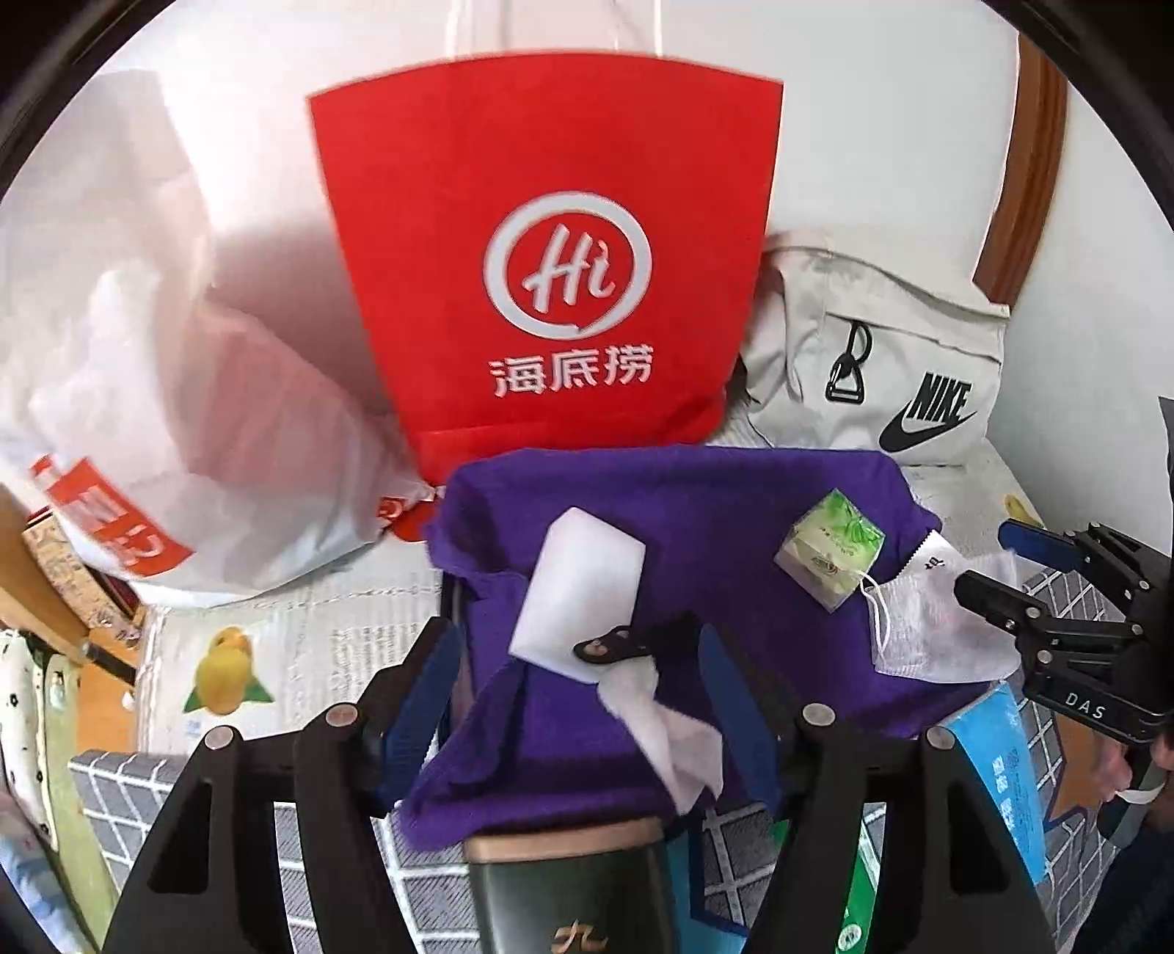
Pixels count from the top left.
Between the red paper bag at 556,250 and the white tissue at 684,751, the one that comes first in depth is the white tissue.
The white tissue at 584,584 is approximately 56 mm in width.
